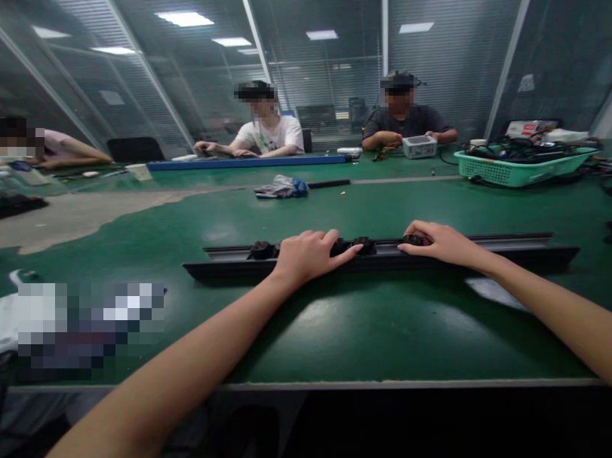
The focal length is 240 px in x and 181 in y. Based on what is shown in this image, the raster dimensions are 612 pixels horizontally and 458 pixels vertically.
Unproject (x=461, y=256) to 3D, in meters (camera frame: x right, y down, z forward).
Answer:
(0.206, 0.049, 0.274)

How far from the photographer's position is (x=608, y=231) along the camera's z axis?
0.333m

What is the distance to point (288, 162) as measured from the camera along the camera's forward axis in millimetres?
1354

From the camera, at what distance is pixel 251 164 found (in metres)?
1.449

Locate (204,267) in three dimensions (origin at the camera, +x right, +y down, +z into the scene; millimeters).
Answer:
(-161, 88, 441)

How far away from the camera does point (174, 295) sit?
454mm

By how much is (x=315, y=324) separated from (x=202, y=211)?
0.625 m

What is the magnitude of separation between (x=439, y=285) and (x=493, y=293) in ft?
0.242

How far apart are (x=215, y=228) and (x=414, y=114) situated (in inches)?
61.13

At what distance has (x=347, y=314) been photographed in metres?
0.302

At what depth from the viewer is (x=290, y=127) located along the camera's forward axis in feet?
5.580

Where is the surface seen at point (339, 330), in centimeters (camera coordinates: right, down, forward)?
(4.2, 16.8, 28.2)

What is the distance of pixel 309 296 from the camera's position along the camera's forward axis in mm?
354

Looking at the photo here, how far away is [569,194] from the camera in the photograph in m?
0.520

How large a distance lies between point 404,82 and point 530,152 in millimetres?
959

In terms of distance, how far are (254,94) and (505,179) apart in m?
1.573

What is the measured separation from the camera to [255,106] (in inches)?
67.63
